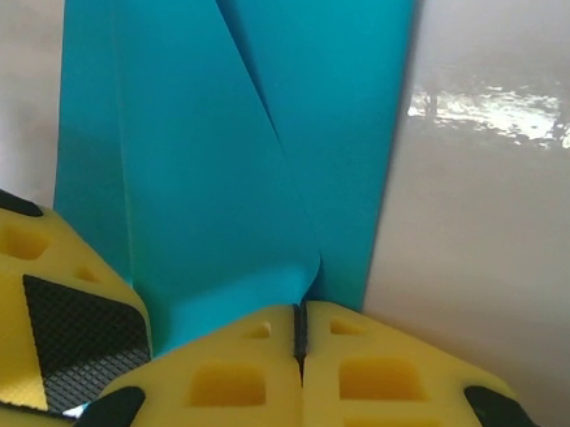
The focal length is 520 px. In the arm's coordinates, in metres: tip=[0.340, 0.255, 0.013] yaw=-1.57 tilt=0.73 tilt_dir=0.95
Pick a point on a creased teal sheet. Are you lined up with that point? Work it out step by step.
Creased teal sheet: at (244, 99)
Where the gripper would land if it went straight down: (310, 328)
Offset right in the image ≈ -0.009 m
Offset up in the image ≈ 0.043 m
Image right, in the arm's axes = (cos(yaw), sin(yaw)) = (cos(-1.57), sin(-1.57)) = (0.001, -1.000)
Image up, in the arm's axes = (-sin(yaw), cos(yaw)) = (1.000, 0.001)
Move = offset right * image right + offset up * image up = -0.009 * (0.001, -1.000) + 0.043 * (1.000, 0.001) = (0.043, 0.009) m
Target = tip + move = (0.340, 0.255) + (0.043, 0.009) = (0.383, 0.264) m
Distance to move = sqrt(0.043^2 + 0.009^2) = 0.044 m
Lined up (within 0.02 m)? 0.044 >= 0.02, so no
